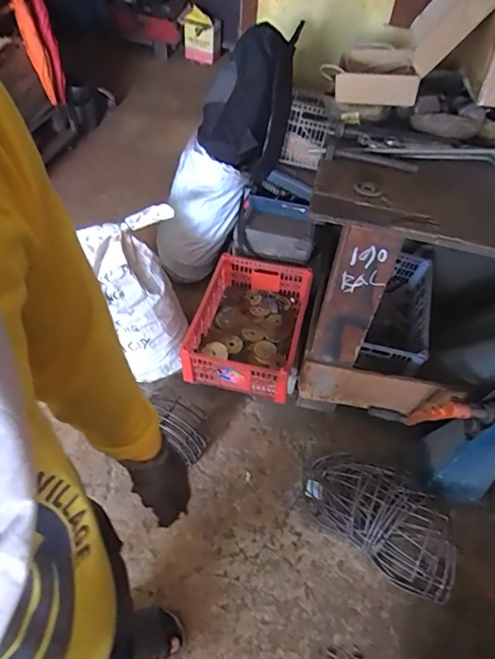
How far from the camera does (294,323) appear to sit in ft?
4.866

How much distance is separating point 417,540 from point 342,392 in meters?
0.432

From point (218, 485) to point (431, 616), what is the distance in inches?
25.01

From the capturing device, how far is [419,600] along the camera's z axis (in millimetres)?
1158

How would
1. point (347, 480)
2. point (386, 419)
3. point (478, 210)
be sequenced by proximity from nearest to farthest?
point (478, 210) → point (347, 480) → point (386, 419)

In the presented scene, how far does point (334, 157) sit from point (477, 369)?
668 millimetres

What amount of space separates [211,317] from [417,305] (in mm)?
694

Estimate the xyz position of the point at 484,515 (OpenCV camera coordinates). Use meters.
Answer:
(0.716, 0.563, 1.356)

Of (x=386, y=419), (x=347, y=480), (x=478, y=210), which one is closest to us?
(x=478, y=210)

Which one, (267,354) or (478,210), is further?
(267,354)

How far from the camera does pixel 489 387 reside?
1.215 meters

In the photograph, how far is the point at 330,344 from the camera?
1231mm

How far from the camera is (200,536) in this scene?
1225 mm

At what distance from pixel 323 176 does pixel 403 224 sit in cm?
22.2

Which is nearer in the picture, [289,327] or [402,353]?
[402,353]

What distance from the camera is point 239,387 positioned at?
4.324 ft

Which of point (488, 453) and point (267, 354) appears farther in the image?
point (267, 354)

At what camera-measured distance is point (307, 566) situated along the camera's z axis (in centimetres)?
119.5

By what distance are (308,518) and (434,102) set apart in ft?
3.808

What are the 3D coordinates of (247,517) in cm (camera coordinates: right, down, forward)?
(0.1, 53.1, 126.4)

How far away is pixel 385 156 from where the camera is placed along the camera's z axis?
1.054m

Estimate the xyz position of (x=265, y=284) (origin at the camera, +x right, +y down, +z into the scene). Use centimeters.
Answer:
(6.1, -15.5, 154.0)

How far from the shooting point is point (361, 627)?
3.670ft
